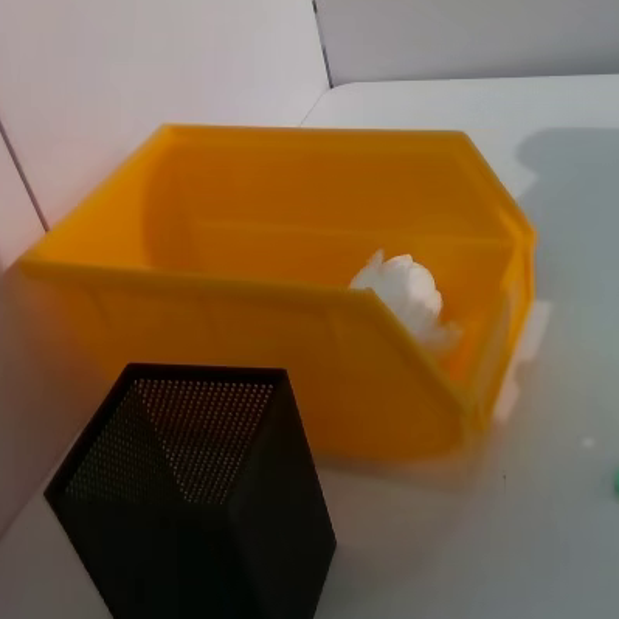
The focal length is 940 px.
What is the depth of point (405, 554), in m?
0.425
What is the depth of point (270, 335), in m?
0.422
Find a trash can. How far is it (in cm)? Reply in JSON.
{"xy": [213, 307], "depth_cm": 42.1}
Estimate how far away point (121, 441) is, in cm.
37.8
